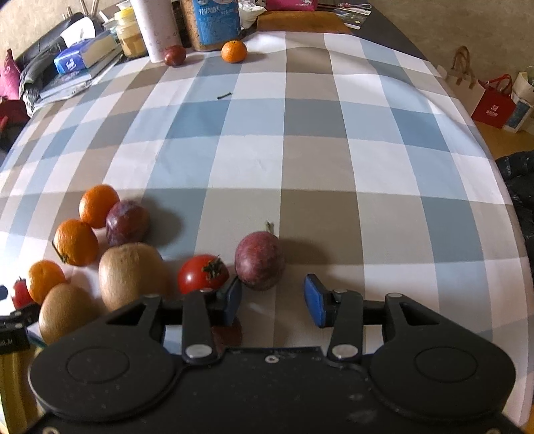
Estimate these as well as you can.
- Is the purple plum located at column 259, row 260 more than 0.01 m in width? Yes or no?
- Yes
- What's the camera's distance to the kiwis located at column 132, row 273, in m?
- Somewhere near 0.132 m.
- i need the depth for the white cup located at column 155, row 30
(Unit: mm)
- Roughly 284 mm.
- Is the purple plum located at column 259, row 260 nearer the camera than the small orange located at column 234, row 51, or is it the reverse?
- Going with the purple plum.
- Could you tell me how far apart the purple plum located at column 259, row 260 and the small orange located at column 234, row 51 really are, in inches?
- I get 12.1 in.
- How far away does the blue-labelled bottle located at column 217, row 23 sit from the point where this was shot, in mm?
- It's about 293 mm away.
